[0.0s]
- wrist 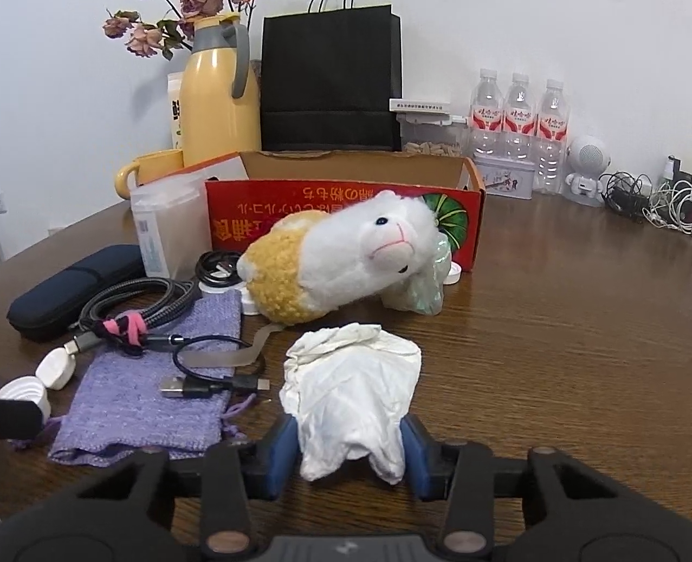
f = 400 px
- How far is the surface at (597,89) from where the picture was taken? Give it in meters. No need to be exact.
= 0.61
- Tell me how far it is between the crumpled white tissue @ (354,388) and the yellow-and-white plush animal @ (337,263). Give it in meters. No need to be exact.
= 0.09
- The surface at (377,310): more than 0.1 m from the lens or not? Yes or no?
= yes
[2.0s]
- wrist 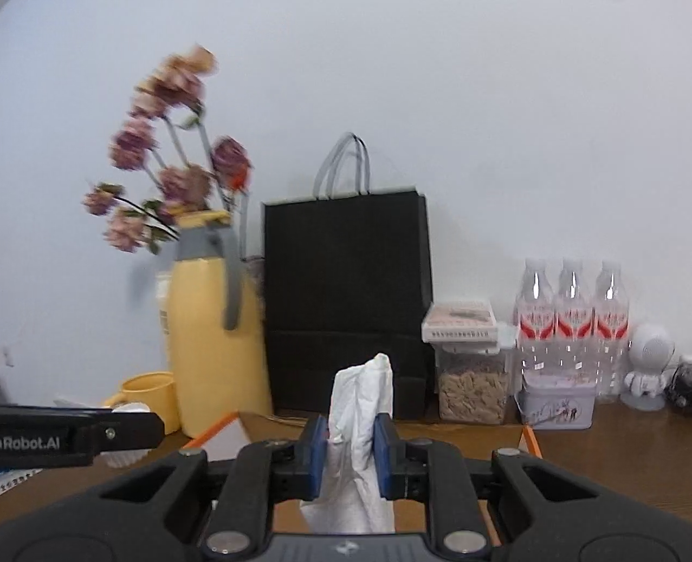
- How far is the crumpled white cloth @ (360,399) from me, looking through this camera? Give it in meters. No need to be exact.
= 0.13
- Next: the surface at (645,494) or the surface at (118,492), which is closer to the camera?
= surface at (118,492)
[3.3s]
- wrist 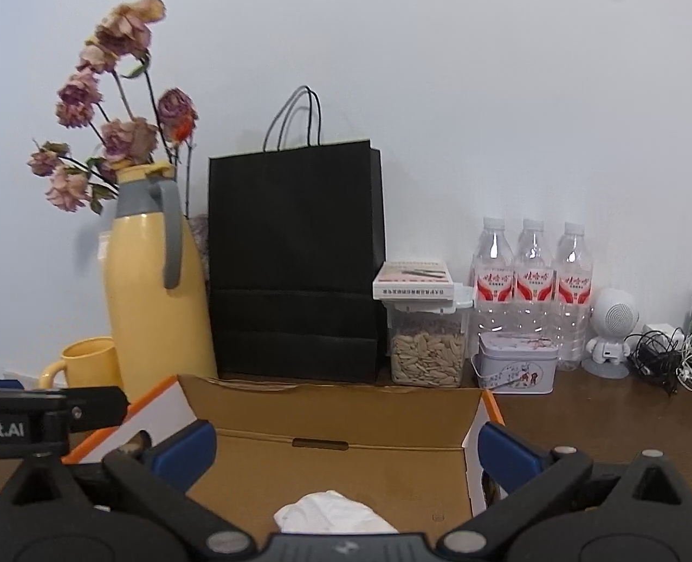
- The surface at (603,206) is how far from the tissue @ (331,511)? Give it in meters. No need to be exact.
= 0.59
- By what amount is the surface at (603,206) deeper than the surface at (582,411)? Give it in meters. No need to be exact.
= 0.12
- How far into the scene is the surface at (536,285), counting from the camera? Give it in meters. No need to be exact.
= 0.54
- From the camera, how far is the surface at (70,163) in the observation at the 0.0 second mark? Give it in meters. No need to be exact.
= 1.03
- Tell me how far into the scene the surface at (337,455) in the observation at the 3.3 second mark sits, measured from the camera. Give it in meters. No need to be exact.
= 0.37
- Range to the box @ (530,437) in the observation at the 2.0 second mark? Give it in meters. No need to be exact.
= 0.32
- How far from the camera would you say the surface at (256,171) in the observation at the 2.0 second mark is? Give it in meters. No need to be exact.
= 0.73
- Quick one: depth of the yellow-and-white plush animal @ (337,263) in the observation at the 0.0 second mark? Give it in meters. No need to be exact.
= 0.21
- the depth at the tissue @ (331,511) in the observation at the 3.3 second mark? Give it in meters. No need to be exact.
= 0.27
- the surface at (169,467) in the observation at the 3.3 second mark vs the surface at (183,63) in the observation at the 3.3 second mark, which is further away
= surface at (183,63) in the observation at the 3.3 second mark
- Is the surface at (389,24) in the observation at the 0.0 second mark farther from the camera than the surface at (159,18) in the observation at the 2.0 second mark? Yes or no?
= no
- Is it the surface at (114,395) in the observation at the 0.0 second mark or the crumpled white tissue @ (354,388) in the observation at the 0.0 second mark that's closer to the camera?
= crumpled white tissue @ (354,388) in the observation at the 0.0 second mark
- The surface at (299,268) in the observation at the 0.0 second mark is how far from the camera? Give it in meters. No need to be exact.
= 0.22
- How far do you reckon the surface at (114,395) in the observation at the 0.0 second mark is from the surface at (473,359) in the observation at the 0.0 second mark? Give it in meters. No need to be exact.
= 0.20
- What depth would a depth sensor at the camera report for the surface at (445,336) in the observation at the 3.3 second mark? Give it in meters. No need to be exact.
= 0.51
